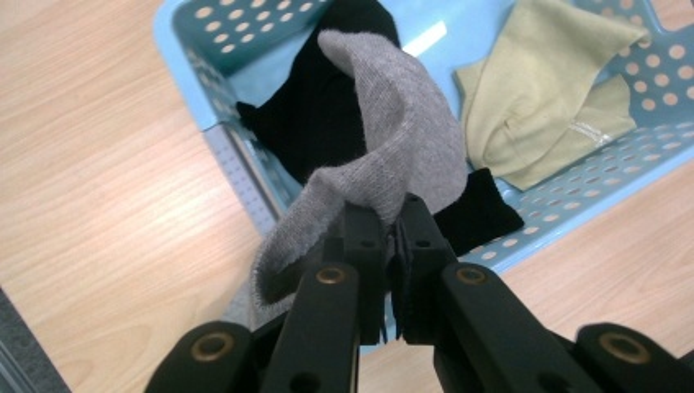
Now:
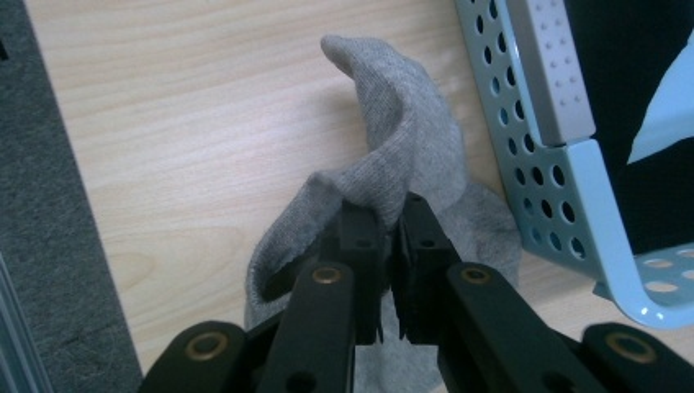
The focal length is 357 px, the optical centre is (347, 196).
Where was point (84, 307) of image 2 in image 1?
hidden
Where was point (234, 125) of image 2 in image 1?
[122, 256]
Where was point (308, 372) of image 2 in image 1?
on the gripper
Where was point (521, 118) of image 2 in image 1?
hidden
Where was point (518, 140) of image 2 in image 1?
hidden
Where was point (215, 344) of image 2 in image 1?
on the gripper
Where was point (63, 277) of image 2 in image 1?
hidden
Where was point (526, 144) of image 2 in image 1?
hidden
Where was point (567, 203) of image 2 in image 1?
hidden
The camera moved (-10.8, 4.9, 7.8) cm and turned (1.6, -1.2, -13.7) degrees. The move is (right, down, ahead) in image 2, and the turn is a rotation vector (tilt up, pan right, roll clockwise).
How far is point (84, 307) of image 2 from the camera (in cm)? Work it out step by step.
Match in image 1: hidden, so can't triangulate
Estimated depth ≈ 82.4 cm
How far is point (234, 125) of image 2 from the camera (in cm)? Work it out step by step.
Match in image 1: (122, 256)
Lens distortion: small
With the camera's turn undone = (122, 256) rotated by (-1.6, 1.2, 13.7) degrees = (123, 212)
Parallax in x = 123 − 234 = -111 px
Pixels from centre = 123 − 347 = -224 px
Depth = (focal length × move right − pixels from centre × move ahead) ÷ parallax = (357 × (-10.8) − (-224) × 7.8) ÷ (-111) = (-3855.6 − (-1747.2)) ÷ (-111) = -2108.4 ÷ (-111) = 19.0 cm
